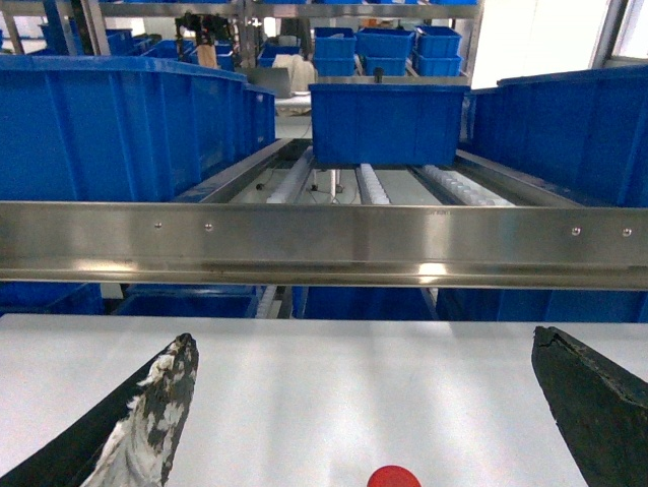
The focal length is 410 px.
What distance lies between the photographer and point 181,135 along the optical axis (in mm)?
515

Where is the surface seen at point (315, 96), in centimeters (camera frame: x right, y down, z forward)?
(-1.8, -31.2, 87.6)

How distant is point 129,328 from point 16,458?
18.1 cm

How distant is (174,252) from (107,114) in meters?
0.157

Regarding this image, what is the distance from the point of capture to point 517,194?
2.033 feet

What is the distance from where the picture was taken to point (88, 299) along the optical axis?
1.339 m

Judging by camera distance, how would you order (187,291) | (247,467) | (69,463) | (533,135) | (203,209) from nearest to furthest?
(69,463) → (247,467) → (203,209) → (533,135) → (187,291)

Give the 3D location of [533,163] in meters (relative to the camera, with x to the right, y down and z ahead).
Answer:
(0.371, -0.142, 0.720)

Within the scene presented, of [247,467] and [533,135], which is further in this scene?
[533,135]

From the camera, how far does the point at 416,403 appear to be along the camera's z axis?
0.421 m

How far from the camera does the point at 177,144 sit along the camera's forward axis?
0.507 m

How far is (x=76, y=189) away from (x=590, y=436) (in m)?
0.506

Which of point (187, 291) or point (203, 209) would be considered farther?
point (187, 291)

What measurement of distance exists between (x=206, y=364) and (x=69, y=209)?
225 mm

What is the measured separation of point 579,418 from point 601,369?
0.012 meters

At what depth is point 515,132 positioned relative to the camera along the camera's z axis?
787 millimetres

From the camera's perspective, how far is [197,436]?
1.272 ft

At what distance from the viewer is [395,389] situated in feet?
1.432

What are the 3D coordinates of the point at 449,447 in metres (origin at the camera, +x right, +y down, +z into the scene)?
(0.117, 0.192, 0.376)

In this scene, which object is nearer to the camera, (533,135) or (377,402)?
(377,402)

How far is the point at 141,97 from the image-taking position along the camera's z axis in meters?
0.426

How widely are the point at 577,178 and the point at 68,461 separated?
2.172 ft

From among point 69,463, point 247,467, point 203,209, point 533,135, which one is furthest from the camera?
point 533,135
